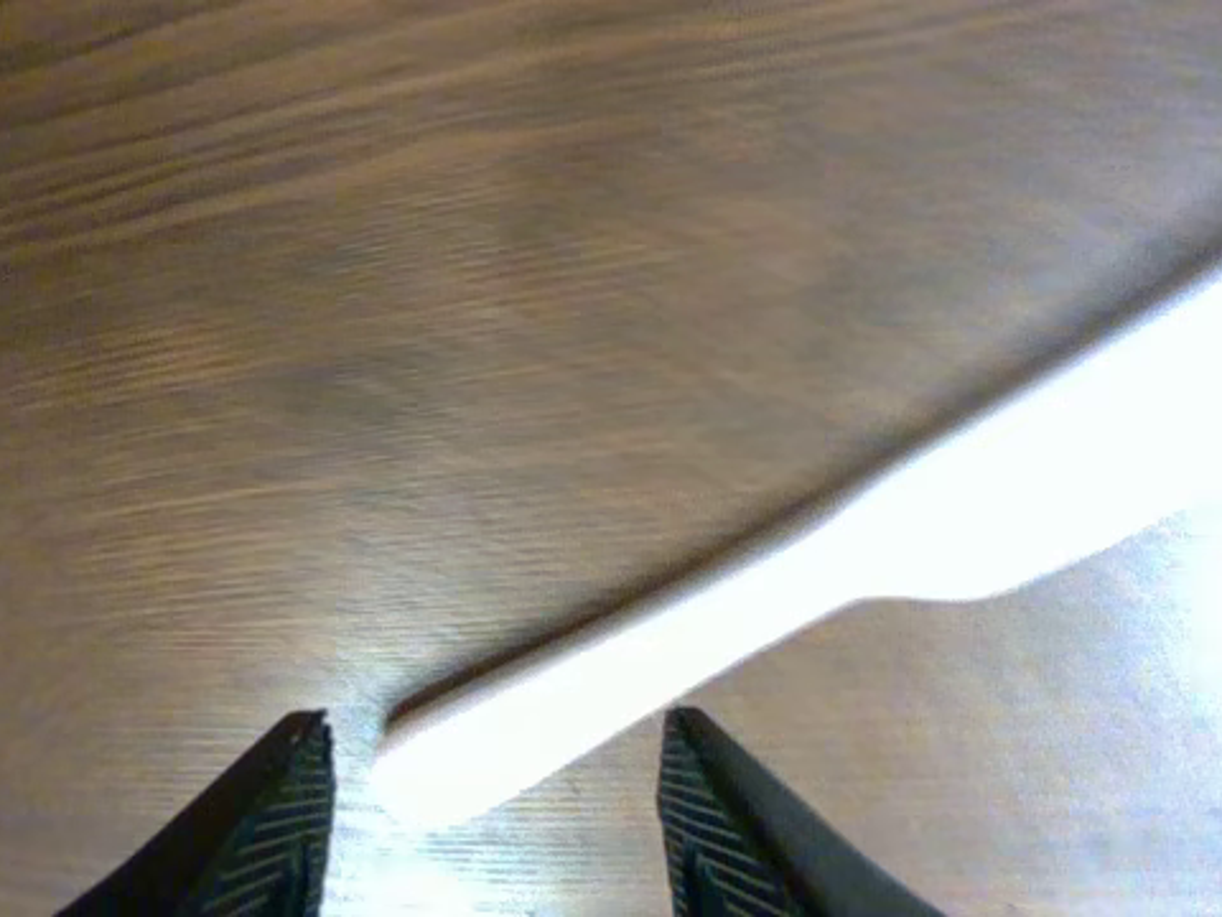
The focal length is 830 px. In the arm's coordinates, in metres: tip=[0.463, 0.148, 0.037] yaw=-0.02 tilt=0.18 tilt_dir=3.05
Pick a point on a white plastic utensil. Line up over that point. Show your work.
White plastic utensil: at (1179, 398)
Going straight down, the gripper lands at: (542, 559)
Offset right in the image ≈ 0.082 m
Offset up in the image ≈ 0.034 m
Image right, in the arm's axes = (cos(yaw), sin(yaw)) = (cos(-0.02), sin(-0.02)) = (1.000, -0.020)
Image up, in the arm's axes = (-sin(yaw), cos(yaw)) = (0.020, 1.000)
Move = offset right × image right + offset up × image up = 0.082 × (1.000, -0.020) + 0.034 × (0.020, 1.000) = (0.083, 0.032) m
Goal = tip + move = (0.463, 0.148) + (0.083, 0.032) = (0.546, 0.180) m
Distance to move = √(0.083² + 0.032²) = 0.089 m
Lined up to begin with (within 0.02 m)? 0.089 ≥ 0.02, so no
